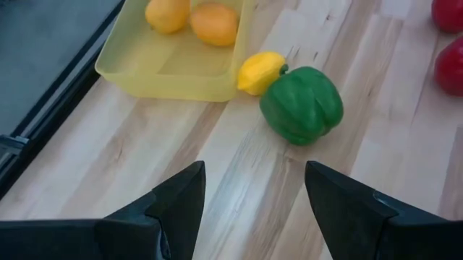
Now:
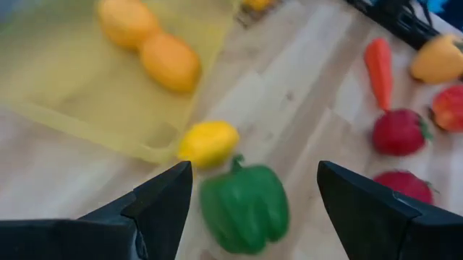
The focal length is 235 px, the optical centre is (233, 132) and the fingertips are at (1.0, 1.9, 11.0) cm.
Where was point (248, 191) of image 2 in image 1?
[298, 88]
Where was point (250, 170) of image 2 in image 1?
[296, 72]
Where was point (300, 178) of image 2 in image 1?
[357, 81]
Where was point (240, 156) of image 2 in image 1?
[286, 68]
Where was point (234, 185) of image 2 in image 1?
[283, 84]
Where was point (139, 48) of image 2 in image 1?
[191, 23]
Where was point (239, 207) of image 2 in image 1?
[292, 101]
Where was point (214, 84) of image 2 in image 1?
[256, 30]
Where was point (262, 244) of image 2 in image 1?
[320, 128]
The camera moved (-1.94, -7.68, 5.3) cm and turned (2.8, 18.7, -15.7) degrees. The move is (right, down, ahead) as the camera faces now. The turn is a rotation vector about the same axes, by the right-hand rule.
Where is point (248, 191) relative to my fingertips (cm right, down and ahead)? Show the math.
Match in image 1: (298, 88)
Lens distortion: small
Corrected for the turn = (298, 88) rotated by (-2.8, -18.7, 15.7) degrees = (228, 109)
Disparity in y = 109 - 191 = -82 px
Pixels from centre = 109 - 132 = -23 px
Depth = (focal length * move down - pixels from centre * move ahead) / disparity = (235 * (-7.68) - (-23) * 5.3) / (-82) = (-1804.8 - (-121.9)) / (-82) = -1682.9 / (-82) = 20.5 cm
Right of the camera = (x - centre x) * depth / focal length = (248 - 233) * 20.5 / 235 = 1.3 cm
Down from the camera = (y - centre y) * depth / focal length = (191 - 132) * 20.5 / 235 = 5.1 cm
From the fingertips = (right, down, depth) - fingertips = (1.3, 5.1, 20.5) - (1.0, 1.9, 11.0) = (0.3, 3.2, 9.5) cm
Would closing now pinch that exact spot? no
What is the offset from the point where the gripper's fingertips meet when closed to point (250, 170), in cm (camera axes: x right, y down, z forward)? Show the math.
Match in image 1: (296, 72)
Lens distortion: small
Corrected for the turn = (296, 72) rotated by (-2.8, -18.7, 15.7) degrees = (230, 94)
Disparity in y = 94 - 170 = -76 px
Pixels from centre = 94 - 132 = -38 px
Depth = (focal length * move down - pixels from centre * move ahead) / disparity = (235 * (-7.68) - (-38) * 5.3) / (-76) = (-1804.8 - (-201.4)) / (-76) = -1603.4 / (-76) = 21.1 cm
Right of the camera = (x - centre x) * depth / focal length = (250 - 233) * 21.1 / 235 = 1.5 cm
Down from the camera = (y - centre y) * depth / focal length = (170 - 132) * 21.1 / 235 = 3.4 cm
From the fingertips = (right, down, depth) - fingertips = (1.5, 3.4, 21.1) - (1.0, 1.9, 11.0) = (0.5, 1.5, 10.1) cm
Would closing now pinch that exact spot? no
